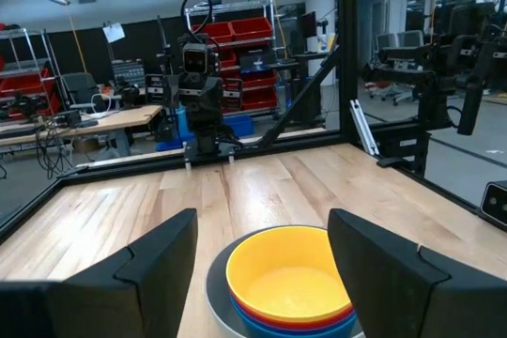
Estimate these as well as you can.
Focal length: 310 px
The distance between the lens and the yellow bowl located at (284, 278) is 0.297 m.
The distance between the lens and the red bowl located at (335, 317) is 0.216 m.
The arm's lateral step to align the jaws with the red bowl located at (335, 317) is 0.060 m right.
